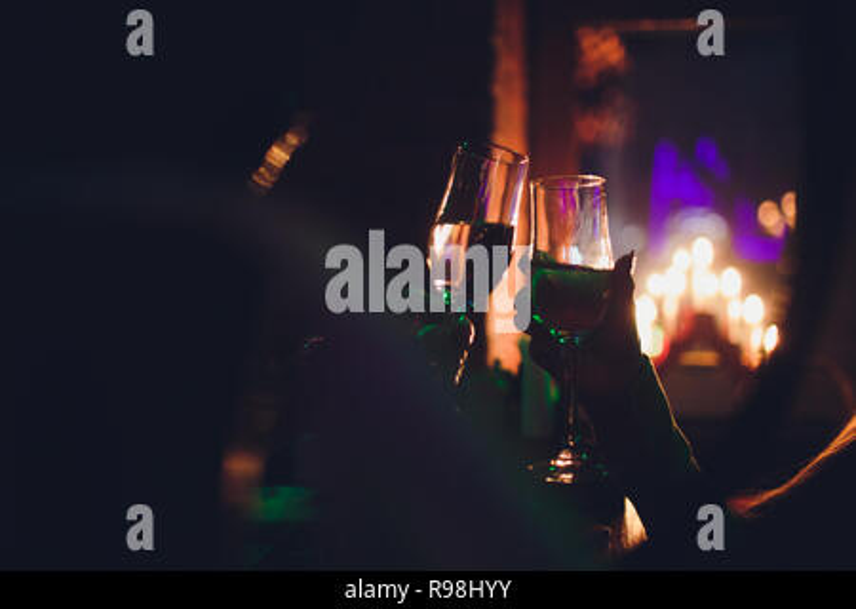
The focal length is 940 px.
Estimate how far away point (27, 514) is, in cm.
50.4
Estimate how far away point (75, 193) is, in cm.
51.6
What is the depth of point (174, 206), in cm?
50.8
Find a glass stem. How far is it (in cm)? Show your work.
Location: (571, 391)
Opposite edges: (571, 337), (571, 446)
Apparent size = 446 - 337 = 109 px
Actual size ≈ 7.4 cm
Distance = focal length × actual size / apparent size = 940 × 7.4 / 109 = 63.8 cm
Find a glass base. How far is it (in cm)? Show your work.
Location: (571, 467)
Opposite edges: (529, 471), (602, 463)
Apparent size = √((602 - 529)² + (471 - 463)²) = 73 px
Actual size ≈ 5.2 cm
Distance = focal length × actual size / apparent size = 940 × 5.2 / 73 = 67.0 cm
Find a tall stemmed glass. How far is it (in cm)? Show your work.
Location: (569, 294)
Opposite edges: (569, 176), (569, 480)
Apparent size = 480 - 176 = 304 px
Actual size ≈ 21.6 cm
Distance = focal length × actual size / apparent size = 940 × 21.6 / 304 = 66.8 cm
